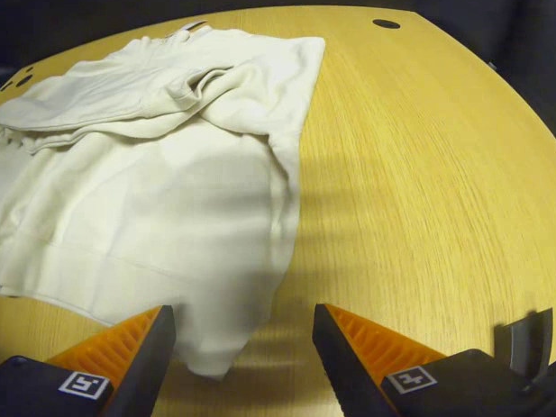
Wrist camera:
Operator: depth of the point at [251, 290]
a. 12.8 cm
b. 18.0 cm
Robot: b
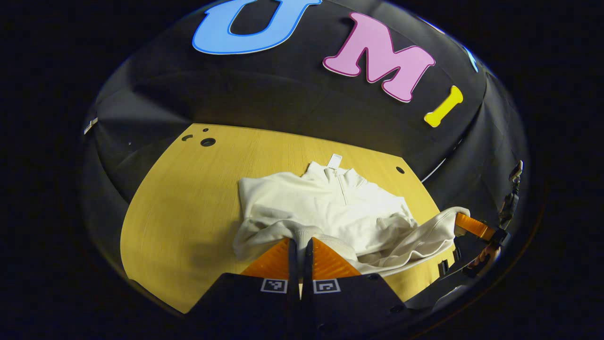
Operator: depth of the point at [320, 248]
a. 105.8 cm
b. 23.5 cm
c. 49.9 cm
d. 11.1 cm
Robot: d
